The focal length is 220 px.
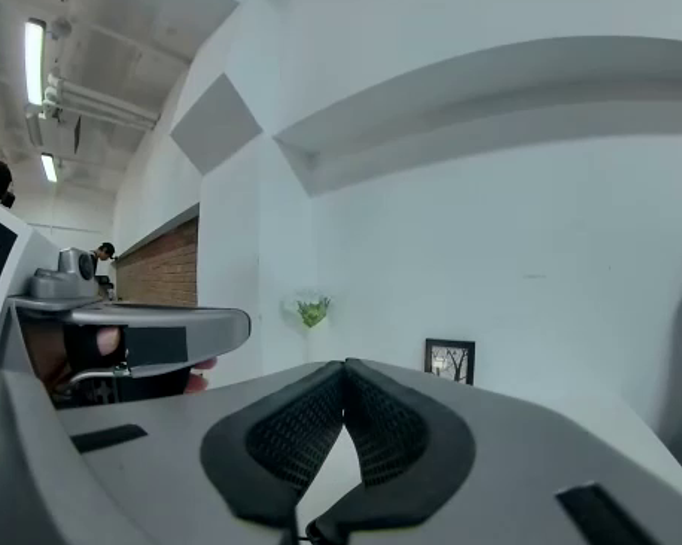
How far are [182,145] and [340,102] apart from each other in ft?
2.097

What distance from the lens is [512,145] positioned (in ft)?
1.254

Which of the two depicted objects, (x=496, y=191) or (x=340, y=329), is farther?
(x=340, y=329)

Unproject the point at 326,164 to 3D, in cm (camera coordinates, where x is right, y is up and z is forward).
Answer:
(-4.6, 33.8, 65.8)

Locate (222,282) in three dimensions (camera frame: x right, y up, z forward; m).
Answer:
(-0.359, -0.034, 0.645)

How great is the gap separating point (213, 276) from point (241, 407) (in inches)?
28.31

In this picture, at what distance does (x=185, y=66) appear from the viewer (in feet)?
4.622

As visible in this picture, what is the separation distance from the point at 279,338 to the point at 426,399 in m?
0.551

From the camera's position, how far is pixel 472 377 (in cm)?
42.8

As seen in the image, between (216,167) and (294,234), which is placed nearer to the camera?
(294,234)

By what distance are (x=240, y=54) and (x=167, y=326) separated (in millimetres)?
784

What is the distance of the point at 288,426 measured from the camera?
0.074 metres

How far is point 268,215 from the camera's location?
56.6 centimetres

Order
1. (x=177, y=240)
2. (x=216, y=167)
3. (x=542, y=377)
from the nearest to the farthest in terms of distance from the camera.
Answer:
(x=542, y=377) → (x=216, y=167) → (x=177, y=240)

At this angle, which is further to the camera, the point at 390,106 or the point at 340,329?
the point at 340,329

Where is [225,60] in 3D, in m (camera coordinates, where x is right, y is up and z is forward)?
(-0.329, 0.577, 0.427)

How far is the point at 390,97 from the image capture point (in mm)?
428

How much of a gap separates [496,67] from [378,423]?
0.608 metres

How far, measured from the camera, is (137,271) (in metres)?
2.123

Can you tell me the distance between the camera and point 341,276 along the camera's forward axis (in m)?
0.630

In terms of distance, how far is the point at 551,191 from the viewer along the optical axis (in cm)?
34.9

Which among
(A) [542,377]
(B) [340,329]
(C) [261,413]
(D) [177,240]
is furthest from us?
(D) [177,240]

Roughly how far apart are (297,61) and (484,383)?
1017mm
